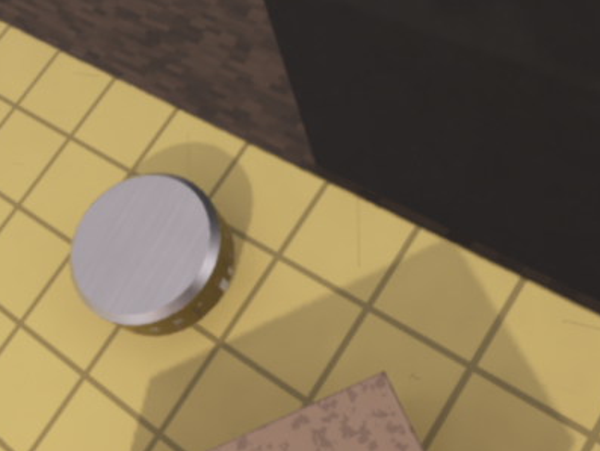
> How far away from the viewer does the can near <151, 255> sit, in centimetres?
It's roughly 29.0 centimetres from the lens.
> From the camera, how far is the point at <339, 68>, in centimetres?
Roughly 91.5 centimetres from the viewpoint.
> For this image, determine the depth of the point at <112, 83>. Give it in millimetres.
Estimated at 385 millimetres.
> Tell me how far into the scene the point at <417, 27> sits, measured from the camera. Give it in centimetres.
73.5 centimetres or so.
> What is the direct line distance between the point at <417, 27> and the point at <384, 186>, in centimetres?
The distance is about 49.9 centimetres.
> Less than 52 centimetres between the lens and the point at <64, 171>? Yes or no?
yes
